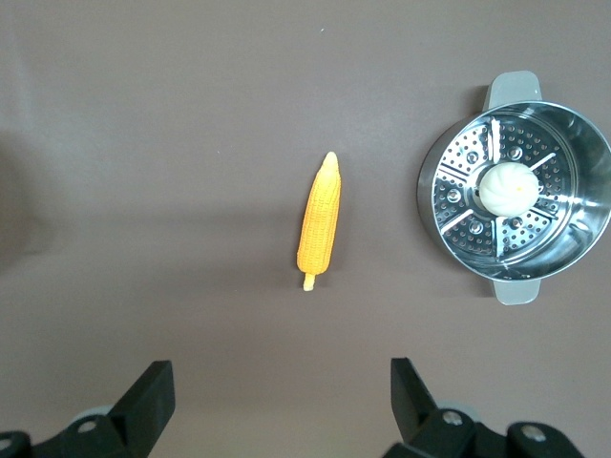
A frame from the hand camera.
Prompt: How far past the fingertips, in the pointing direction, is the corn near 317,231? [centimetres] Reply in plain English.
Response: Measured along the approach axis, the fingertips are short of the corn near 317,231 by 37.0 centimetres.

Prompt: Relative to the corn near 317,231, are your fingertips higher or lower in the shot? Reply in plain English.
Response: The fingertips are lower in the shot.

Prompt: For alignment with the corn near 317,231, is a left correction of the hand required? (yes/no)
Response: no

